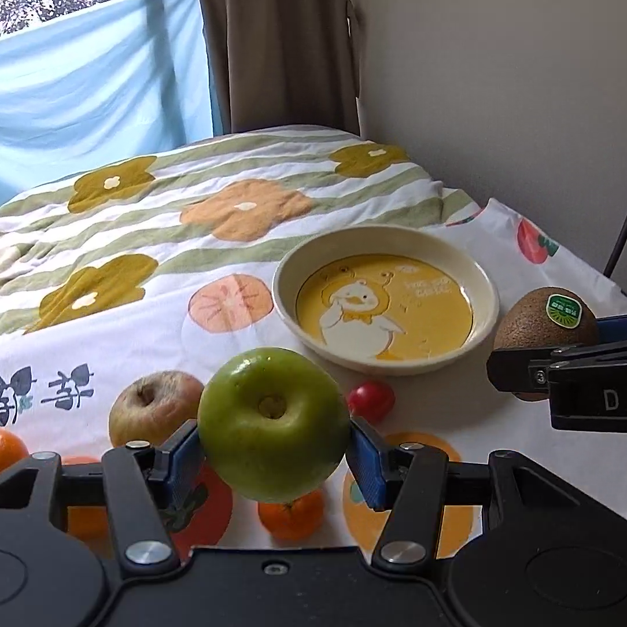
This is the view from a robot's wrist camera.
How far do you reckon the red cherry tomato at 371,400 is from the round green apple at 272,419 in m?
~0.182 m
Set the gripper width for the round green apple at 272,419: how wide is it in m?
~0.047 m
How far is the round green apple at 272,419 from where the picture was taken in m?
~0.125 m
